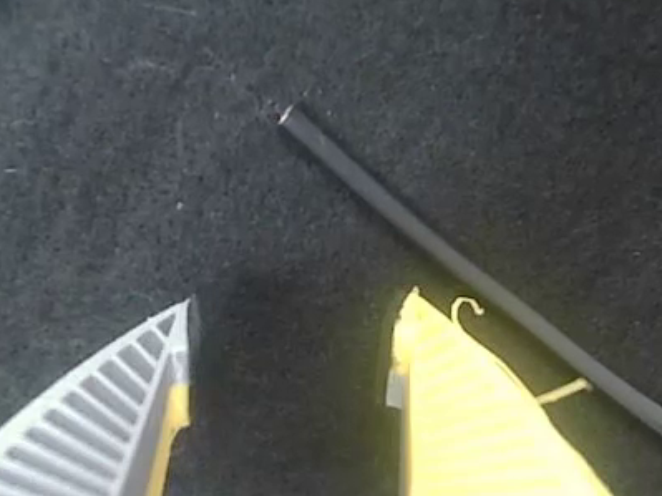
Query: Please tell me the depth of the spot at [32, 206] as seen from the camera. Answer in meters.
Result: Roughly 0.124 m.
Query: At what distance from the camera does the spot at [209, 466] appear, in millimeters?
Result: Around 139 mm.
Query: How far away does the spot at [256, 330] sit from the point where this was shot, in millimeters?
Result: 136 mm.
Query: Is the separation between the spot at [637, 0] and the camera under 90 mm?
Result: No.
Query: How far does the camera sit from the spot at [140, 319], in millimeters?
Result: Roughly 131 mm from the viewpoint.
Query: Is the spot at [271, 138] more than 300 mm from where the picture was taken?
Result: No.
